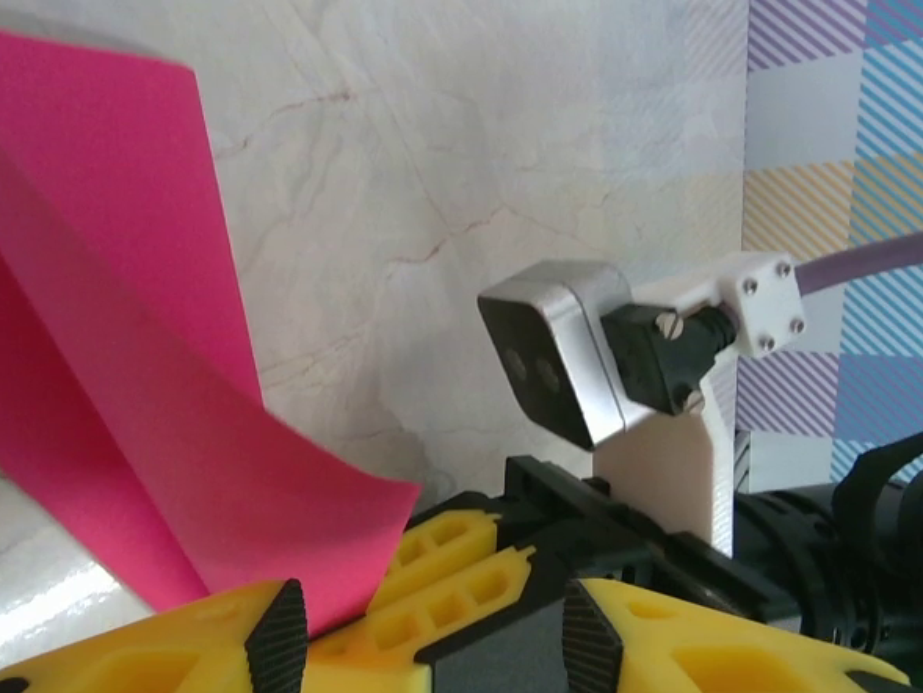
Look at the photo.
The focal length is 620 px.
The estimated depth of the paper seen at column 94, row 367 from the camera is 11.3 centimetres.
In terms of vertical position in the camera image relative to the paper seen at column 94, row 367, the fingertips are further down.
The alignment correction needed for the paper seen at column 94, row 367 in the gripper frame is 6.3 centimetres left and 2.4 centimetres up.
